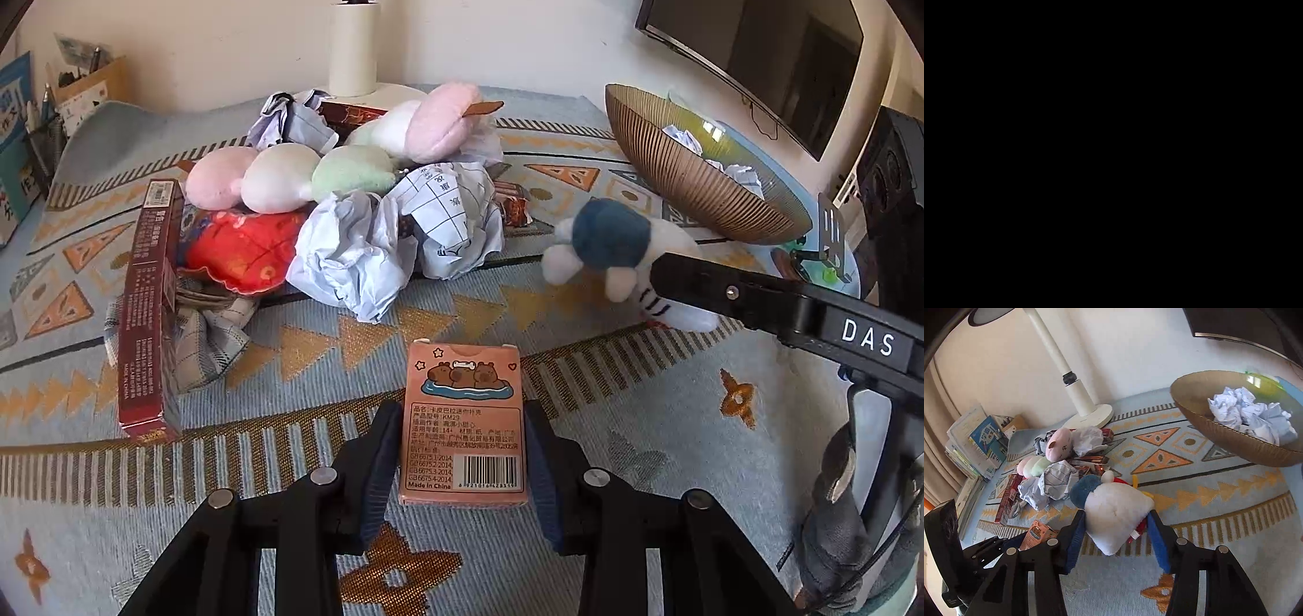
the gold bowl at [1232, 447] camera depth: 11 centimetres
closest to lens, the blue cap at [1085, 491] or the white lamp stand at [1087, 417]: the blue cap
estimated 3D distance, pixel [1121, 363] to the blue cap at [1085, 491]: 37 centimetres
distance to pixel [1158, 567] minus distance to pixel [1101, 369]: -22 centimetres
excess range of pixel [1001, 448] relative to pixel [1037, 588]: 47 centimetres
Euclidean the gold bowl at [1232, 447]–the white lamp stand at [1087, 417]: 34 centimetres
